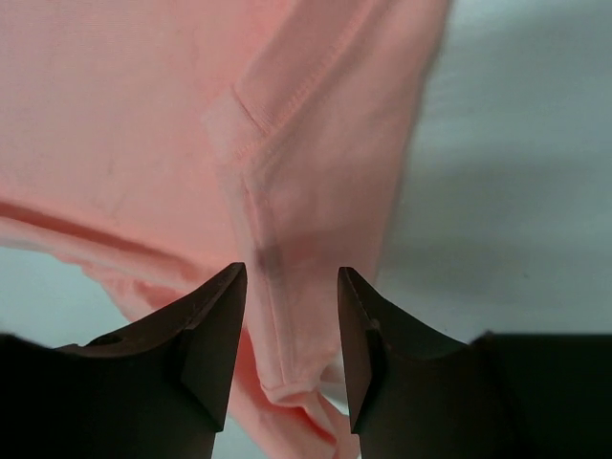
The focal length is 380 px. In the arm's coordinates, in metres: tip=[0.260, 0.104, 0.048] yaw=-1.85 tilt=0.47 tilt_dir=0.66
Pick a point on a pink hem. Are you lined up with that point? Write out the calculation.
Pink hem: pixel (296, 249)
Spot straight below the gripper: (316, 238)
Error right in the picture ≈ -0.008 m
Error up in the picture ≈ -0.005 m
Picture right, in the arm's axes = (cos(yaw), sin(yaw)) = (cos(-1.85), sin(-1.85)) = (-0.276, -0.961)
Picture up, in the arm's axes = (-sin(yaw), cos(yaw)) = (0.961, -0.276)
Move = error right × picture right + error up × picture up = -0.008 × (-0.276, -0.961) + (-0.005) × (0.961, -0.276) = (-0.003, 0.009) m
New position = tip + move = (0.260, 0.104) + (-0.003, 0.009) = (0.257, 0.113) m
Distance to move = √((-0.003)² + 0.009²) = 0.009 m
Lined up (within 0.02 m)? 0.009 < 0.02, so yes
